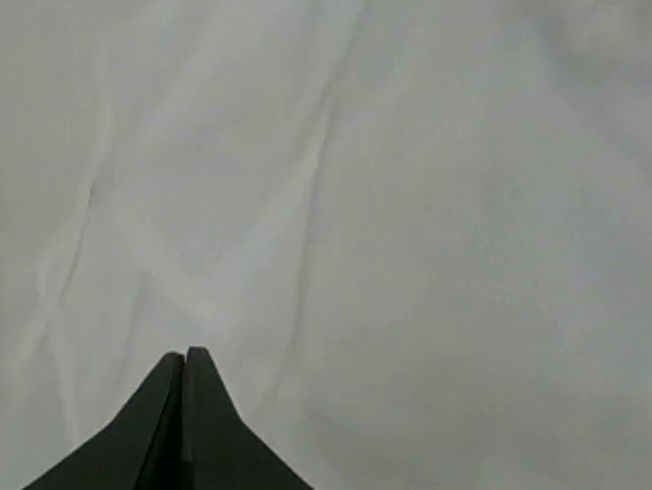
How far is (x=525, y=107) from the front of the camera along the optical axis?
241 millimetres

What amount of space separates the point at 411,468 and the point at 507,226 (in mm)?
76

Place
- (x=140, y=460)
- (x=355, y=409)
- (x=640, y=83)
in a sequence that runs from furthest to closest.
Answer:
(x=355, y=409) > (x=640, y=83) > (x=140, y=460)

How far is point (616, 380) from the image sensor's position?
0.727 feet

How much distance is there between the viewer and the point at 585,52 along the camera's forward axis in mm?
235

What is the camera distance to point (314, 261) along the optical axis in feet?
0.874

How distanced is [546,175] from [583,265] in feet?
0.090

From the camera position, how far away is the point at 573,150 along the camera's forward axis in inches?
9.20

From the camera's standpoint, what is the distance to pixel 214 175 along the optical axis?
11.40 inches

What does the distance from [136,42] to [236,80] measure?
55mm

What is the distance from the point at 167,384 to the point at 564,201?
14.5 centimetres

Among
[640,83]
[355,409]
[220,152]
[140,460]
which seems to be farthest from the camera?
[220,152]

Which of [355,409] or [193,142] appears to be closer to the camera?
[355,409]

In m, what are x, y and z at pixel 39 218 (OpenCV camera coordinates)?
(-0.121, -0.011, 0.330)

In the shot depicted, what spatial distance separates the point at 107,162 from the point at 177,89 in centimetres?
4.2

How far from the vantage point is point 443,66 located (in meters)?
0.254

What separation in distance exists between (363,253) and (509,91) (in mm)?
64

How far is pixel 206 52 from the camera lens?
0.298 m

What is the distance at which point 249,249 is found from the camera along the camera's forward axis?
0.279m

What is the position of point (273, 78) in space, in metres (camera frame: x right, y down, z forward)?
(-0.019, -0.058, 0.282)

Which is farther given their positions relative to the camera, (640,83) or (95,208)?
(95,208)

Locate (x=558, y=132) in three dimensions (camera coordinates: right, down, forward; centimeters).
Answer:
(6.4, -3.1, 23.6)

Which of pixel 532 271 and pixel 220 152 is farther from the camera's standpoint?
pixel 220 152
